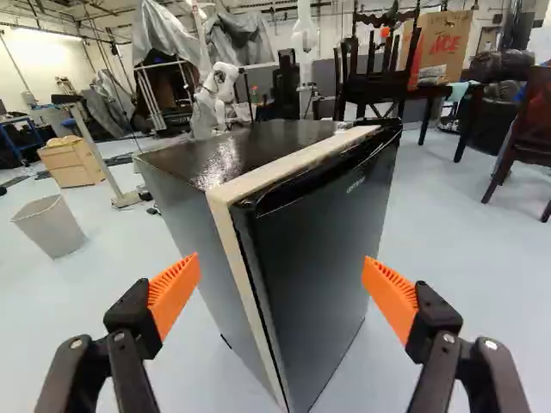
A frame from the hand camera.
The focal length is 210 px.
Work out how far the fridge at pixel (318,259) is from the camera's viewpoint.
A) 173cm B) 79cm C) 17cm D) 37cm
D

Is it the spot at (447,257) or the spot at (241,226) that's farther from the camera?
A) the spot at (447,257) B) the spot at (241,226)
A

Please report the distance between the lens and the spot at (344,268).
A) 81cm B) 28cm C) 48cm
C

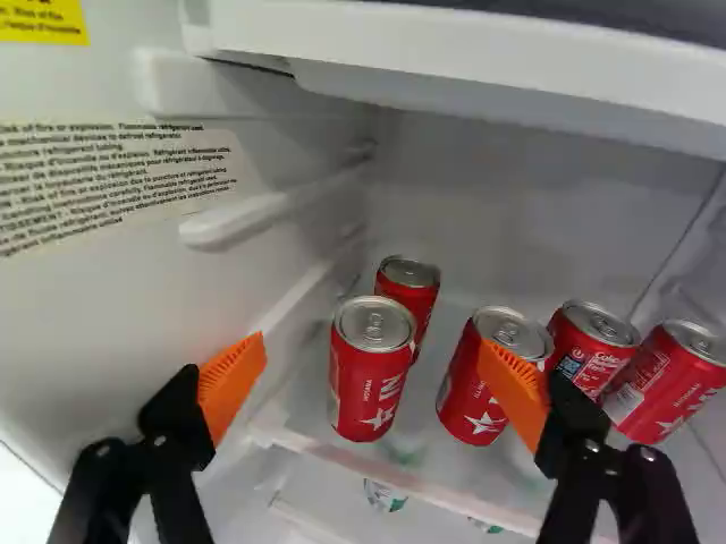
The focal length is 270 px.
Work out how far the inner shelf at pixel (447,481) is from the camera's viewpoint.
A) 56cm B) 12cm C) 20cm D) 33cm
C

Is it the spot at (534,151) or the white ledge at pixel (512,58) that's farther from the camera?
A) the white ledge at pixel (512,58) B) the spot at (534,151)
B

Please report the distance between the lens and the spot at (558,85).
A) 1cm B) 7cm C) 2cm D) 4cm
B

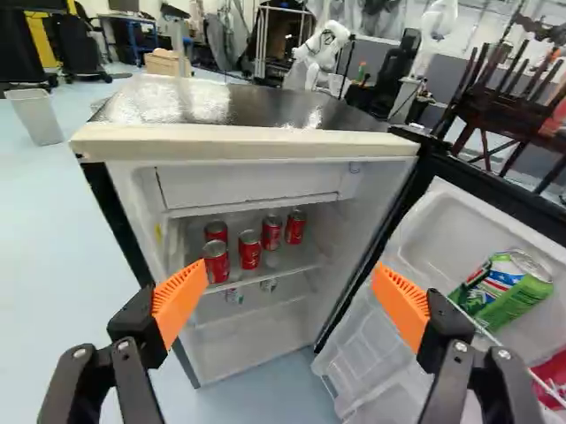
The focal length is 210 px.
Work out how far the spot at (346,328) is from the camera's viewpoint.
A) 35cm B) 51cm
B

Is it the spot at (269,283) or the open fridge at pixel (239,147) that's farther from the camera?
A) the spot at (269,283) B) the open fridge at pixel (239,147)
A

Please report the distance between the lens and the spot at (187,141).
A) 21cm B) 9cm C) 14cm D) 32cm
A

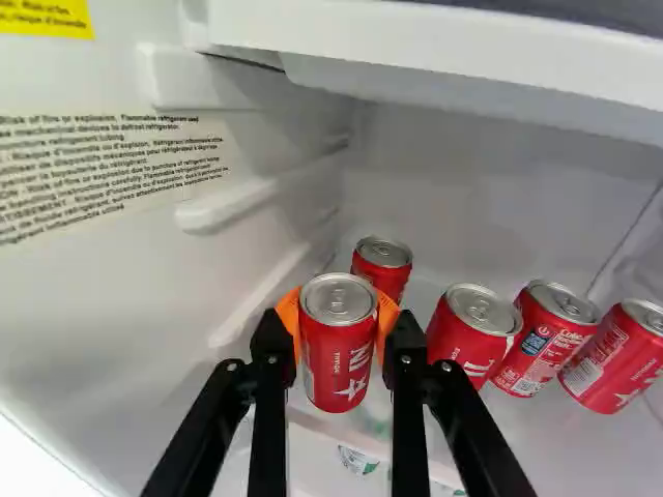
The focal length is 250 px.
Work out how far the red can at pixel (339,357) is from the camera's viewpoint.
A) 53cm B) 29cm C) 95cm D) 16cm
D

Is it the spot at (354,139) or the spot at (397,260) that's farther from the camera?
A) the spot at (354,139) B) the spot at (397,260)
A

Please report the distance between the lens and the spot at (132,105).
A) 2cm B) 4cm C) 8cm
C

